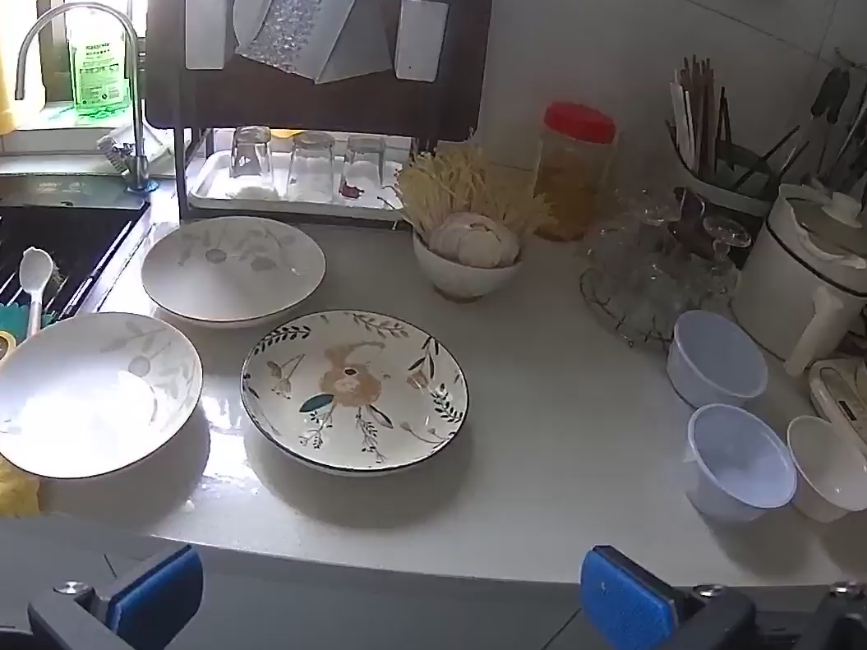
- With the gripper opened to 300 mm, will the leaf-patterned plate at <351, 392> fit between the fingers?
= Yes
- Quick one: the leaf-patterned plate at <351, 392> or the red-lidded jar, which is farther out from the camera?
= red-lidded jar
- Tell me how far it is between the white leaf-pattern plate at <228, 269> and the red-lidded jar at <574, 162>. In millimeters, please. Just the number.
= 433
- Tell me how far into the scene the white leaf-pattern plate at <228, 269> sits, measured from the camera. In millimeters, please. Just the number.
= 618
